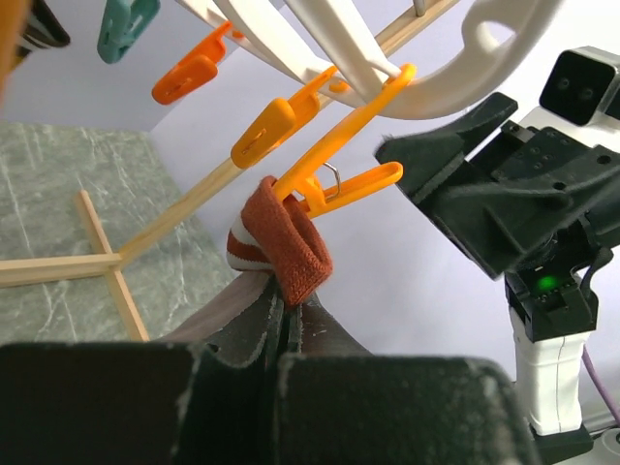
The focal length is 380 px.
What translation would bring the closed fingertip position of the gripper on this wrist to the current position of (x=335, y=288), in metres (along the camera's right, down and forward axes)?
(0.066, 0.100, 0.691)

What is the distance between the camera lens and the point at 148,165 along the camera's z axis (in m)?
0.823

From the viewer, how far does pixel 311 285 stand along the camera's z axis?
0.363 ft

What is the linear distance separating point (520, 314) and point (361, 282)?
1.506 feet

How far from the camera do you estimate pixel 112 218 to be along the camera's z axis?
0.657m

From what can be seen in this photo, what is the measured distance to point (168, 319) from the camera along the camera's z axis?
0.641m

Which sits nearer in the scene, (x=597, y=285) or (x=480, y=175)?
(x=480, y=175)

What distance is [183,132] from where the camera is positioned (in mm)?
872

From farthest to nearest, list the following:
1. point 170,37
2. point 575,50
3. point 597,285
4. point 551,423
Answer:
1. point 597,285
2. point 170,37
3. point 551,423
4. point 575,50

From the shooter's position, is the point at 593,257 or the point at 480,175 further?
the point at 593,257

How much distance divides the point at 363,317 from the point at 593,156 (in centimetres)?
65.5

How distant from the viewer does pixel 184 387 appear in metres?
0.033

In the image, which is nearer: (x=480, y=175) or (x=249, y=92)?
(x=480, y=175)

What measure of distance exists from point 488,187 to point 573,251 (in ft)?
0.576

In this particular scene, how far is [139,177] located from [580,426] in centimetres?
81.9

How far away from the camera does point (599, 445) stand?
56.6 cm

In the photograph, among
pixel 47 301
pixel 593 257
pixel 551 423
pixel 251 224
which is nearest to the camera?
pixel 251 224

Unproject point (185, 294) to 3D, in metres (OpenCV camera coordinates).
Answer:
(-0.230, 0.110, 0.708)

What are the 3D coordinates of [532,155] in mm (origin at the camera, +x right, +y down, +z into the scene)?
(152, -54, 255)

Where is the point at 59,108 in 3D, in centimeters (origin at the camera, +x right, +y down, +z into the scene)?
(-42.0, -21.4, 63.3)

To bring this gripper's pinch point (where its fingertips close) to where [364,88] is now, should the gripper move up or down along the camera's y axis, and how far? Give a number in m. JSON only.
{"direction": "up", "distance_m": 0.069}

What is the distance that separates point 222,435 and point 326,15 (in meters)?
0.114

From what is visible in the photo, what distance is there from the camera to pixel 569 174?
22.0 centimetres

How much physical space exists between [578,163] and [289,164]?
0.636 meters

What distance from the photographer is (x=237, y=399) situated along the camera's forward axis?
0.047 m

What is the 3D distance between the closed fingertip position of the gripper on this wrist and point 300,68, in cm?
10.2

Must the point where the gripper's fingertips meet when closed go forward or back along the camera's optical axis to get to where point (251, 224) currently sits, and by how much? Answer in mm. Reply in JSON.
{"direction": "back", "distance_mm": 23}
